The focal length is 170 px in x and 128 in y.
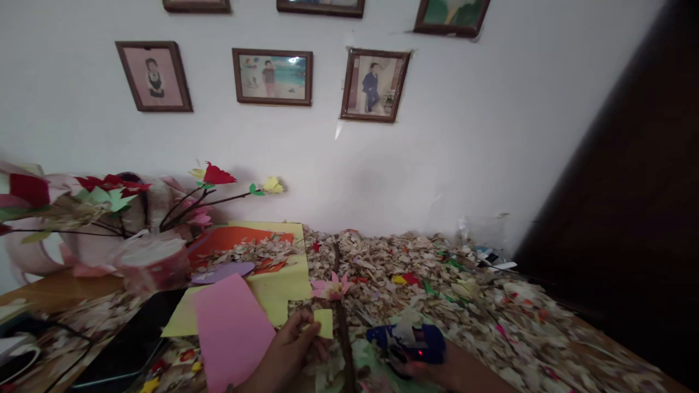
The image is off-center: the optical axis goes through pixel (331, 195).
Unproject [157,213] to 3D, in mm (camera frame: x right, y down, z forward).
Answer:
(-441, 59, 438)

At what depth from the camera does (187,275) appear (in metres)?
0.405

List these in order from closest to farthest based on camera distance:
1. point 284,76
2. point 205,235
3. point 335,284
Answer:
point 335,284 < point 284,76 < point 205,235

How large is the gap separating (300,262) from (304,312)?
186 mm

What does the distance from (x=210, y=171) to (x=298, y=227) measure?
0.336m

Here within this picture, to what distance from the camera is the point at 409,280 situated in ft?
1.435

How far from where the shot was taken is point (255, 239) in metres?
0.561

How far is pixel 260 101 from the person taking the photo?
18.69 inches

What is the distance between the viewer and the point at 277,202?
59.8 centimetres

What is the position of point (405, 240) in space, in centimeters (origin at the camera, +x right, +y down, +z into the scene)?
(26.5, 21.3, 62.3)

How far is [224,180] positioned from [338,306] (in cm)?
45.8

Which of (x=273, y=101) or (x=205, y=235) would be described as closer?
(x=273, y=101)

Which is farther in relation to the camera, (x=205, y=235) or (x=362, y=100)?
(x=205, y=235)

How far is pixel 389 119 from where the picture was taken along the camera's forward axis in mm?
477

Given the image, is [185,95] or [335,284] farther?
[185,95]

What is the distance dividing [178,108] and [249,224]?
48.5 cm

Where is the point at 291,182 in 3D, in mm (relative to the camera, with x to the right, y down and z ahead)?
(-133, -61, 574)

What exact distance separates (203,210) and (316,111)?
497mm

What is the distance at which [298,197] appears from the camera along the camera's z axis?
592 mm

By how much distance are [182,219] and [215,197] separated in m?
0.132

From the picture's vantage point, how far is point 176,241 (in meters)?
0.368

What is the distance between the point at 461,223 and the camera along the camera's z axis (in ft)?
1.932

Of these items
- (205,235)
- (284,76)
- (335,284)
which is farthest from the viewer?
(205,235)
